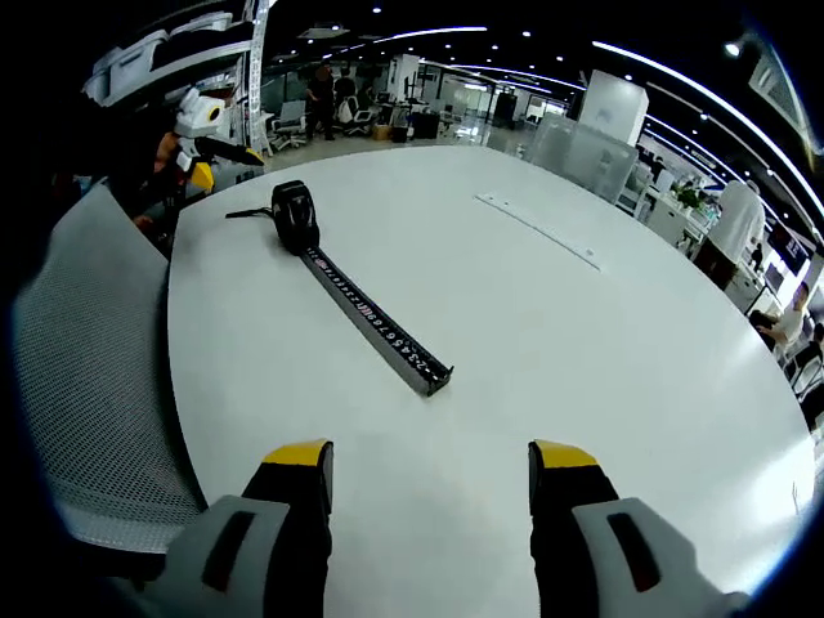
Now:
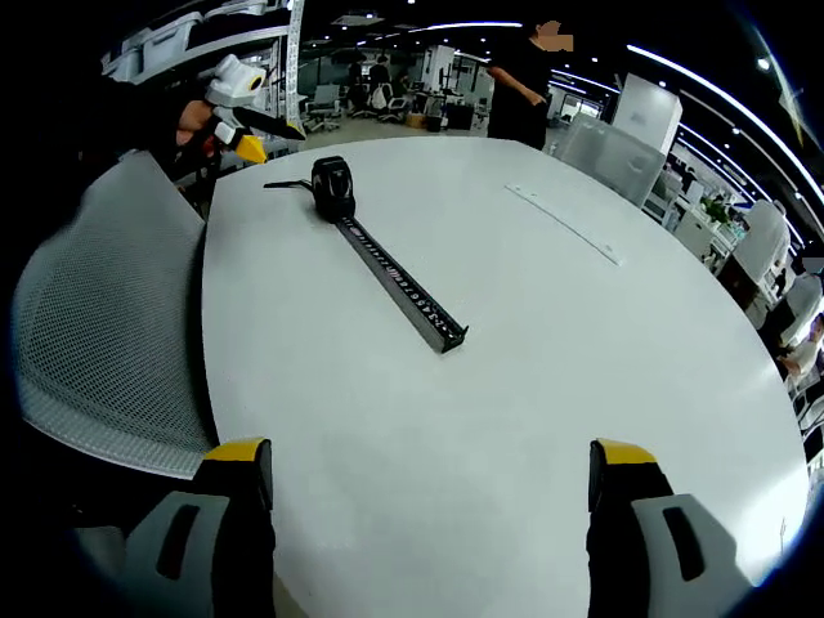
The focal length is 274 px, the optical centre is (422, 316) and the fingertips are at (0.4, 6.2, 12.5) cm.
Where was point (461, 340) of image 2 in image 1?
[446, 381]
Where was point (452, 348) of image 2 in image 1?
[438, 390]
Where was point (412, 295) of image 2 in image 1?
[388, 335]
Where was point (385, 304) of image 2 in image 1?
[359, 345]
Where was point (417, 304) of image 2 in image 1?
[395, 345]
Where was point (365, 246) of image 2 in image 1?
[332, 280]
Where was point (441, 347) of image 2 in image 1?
[426, 390]
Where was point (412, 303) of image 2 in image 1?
[389, 344]
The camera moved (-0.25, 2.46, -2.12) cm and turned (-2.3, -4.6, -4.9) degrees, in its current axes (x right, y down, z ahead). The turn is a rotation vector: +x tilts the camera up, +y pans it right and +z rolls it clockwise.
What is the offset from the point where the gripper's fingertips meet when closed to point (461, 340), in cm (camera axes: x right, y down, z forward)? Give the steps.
Match in image 1: (446, 381)
Lens distortion: small
Without the rotation = (446, 381) rotated by (2.3, 4.6, 4.9) degrees = (463, 373)
Disparity in y = 373 - 340 = 33 px
Pixels from centre = 373 - 316 = 57 px
Depth = (focal length * move down - pixels from centre * move ahead) / disparity = (274 * 2.46 - 57 * (-2.12)) / 33 = (674.04 - (-120.84)) / 33 = 794.88 / 33 = 24.1 cm
Right of the camera = (x - centre x) * depth / focal length = (461 - 422) * 24.1 / 274 = 3.4 cm
Down from the camera = (y - centre y) * depth / focal length = (340 - 316) * 24.1 / 274 = 2.1 cm
Offset = (right, down, depth) - fingertips = (3.4, 2.1, 24.1) - (0.4, 6.2, 12.5) = (3.0, -4.1, 11.6) cm
Between the fingers? no
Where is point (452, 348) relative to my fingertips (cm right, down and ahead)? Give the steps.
Match in image 1: (438, 390)
Lens distortion: small
Without the rotation = (438, 390) rotated by (2.3, 4.6, 4.9) degrees = (454, 381)
Disparity in y = 381 - 348 = 33 px
Pixels from centre = 381 - 316 = 65 px
Depth = (focal length * move down - pixels from centre * move ahead) / disparity = (274 * 2.46 - 65 * (-2.12)) / 33 = (674.04 - (-137.8)) / 33 = 811.84 / 33 = 24.6 cm
Right of the camera = (x - centre x) * depth / focal length = (452 - 422) * 24.6 / 274 = 2.7 cm
Down from the camera = (y - centre y) * depth / focal length = (348 - 316) * 24.6 / 274 = 2.9 cm
Offset = (right, down, depth) - fingertips = (2.7, 2.9, 24.6) - (0.4, 6.2, 12.5) = (2.3, -3.3, 12.1) cm
Between the fingers? no
